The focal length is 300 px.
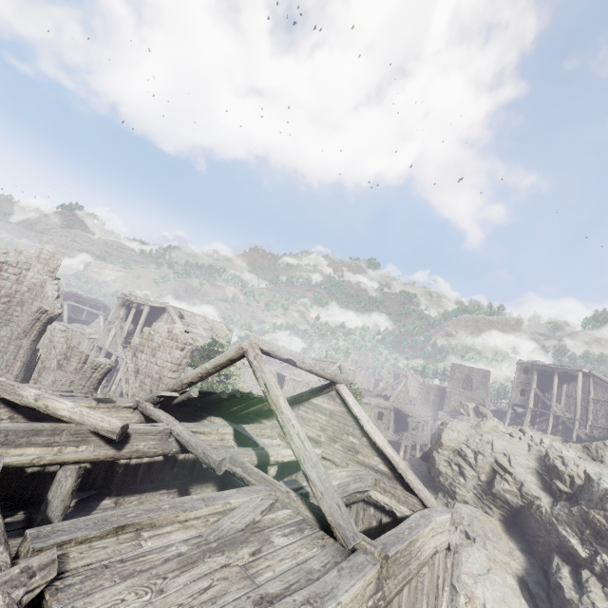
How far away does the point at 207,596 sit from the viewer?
3623 mm

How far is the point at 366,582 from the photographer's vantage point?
4.71m

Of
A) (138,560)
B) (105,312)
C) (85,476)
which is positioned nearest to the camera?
(138,560)

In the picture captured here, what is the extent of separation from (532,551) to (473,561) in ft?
10.1

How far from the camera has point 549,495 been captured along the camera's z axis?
45.8ft

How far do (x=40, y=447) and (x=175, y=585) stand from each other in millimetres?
5250

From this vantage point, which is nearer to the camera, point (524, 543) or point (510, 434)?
point (524, 543)

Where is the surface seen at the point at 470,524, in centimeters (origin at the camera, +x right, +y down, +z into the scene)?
(509, 674, 928)

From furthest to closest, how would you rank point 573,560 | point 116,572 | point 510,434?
1. point 510,434
2. point 573,560
3. point 116,572

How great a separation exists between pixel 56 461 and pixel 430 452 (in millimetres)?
21540

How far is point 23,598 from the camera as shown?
287cm

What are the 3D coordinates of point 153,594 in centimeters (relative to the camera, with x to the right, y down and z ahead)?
(-169, 326, 342)

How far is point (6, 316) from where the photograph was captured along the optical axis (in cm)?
1922

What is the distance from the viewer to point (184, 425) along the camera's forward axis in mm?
9438

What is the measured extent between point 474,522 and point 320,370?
12194 millimetres

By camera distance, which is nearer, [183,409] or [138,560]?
[138,560]

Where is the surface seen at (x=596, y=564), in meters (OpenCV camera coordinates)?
(10.56, 9.42, 10.98)

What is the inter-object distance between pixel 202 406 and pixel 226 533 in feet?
24.5

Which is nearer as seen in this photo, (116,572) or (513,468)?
(116,572)

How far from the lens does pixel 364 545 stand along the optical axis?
5.53 metres

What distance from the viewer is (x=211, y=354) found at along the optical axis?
21625 millimetres

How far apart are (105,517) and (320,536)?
3.61 metres

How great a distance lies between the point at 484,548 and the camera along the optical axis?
13.7 m
